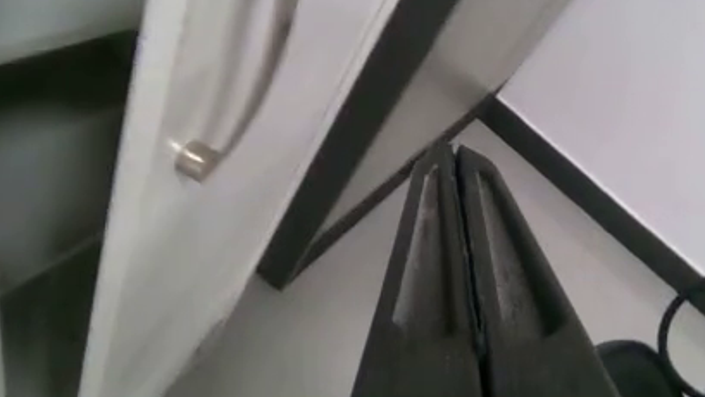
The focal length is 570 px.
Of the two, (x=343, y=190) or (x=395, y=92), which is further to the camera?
(x=343, y=190)

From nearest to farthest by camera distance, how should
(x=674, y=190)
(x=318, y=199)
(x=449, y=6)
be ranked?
(x=449, y=6)
(x=318, y=199)
(x=674, y=190)

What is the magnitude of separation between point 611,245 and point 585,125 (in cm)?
28.9

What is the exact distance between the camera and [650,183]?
112.9 cm

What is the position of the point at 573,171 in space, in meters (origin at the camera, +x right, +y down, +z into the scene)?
(0.487, -0.060, 1.206)

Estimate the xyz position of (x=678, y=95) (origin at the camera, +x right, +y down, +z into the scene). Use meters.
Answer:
(0.620, -0.196, 1.013)

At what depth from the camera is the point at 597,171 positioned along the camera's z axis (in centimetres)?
118.2

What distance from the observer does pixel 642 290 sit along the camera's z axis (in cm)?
118.3

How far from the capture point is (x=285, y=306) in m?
0.880

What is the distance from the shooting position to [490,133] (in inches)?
49.44

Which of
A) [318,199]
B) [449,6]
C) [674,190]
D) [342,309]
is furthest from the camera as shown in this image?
[674,190]

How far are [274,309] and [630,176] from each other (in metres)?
0.786

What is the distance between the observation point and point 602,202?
1.200 m

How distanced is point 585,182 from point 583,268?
193 millimetres

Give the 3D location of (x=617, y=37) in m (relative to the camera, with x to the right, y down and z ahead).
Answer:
(0.505, -0.309, 1.024)

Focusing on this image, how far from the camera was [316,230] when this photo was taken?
0.771m

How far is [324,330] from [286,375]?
3.78 inches

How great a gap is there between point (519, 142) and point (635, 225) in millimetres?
313

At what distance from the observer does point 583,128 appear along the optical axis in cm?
115.1

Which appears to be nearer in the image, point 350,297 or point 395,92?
point 395,92

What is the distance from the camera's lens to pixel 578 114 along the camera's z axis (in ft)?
3.746

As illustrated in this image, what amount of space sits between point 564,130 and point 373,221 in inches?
18.86
